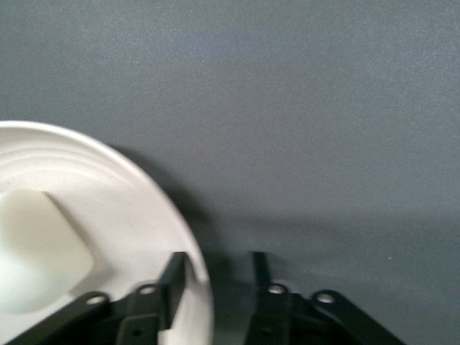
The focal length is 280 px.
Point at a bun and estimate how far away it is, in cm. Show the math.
Pixel: (39, 252)
Endpoints: (47, 198), (47, 305)
Span in pixels = 305 − 198 = 107 px
Real span ≈ 5.7 cm
Distance = focal length × real span ÷ span in pixels = 280 × 5.7 ÷ 107 = 14.9 cm
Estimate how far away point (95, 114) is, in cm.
16.1
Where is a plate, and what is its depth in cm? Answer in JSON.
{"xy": [130, 200], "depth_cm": 15.3}
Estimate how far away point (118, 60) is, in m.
0.155
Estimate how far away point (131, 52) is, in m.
0.154
